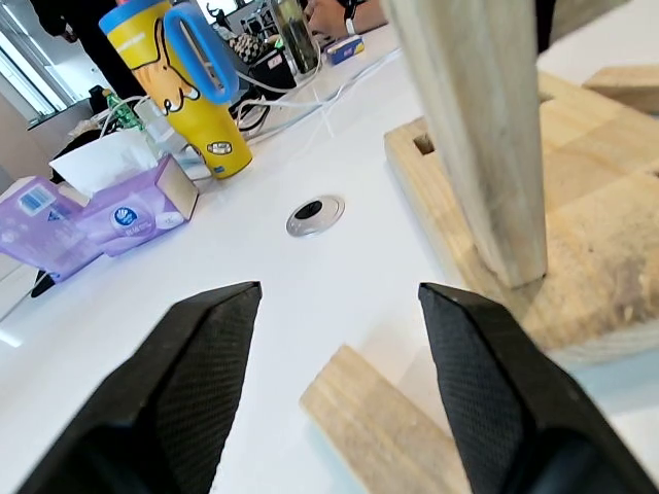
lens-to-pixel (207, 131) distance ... 0.426 meters
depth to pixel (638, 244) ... 0.129 meters
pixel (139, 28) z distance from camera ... 0.346 meters
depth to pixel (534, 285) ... 0.136 meters
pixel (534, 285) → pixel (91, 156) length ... 0.480 meters
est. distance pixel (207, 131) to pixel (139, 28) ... 0.122 meters
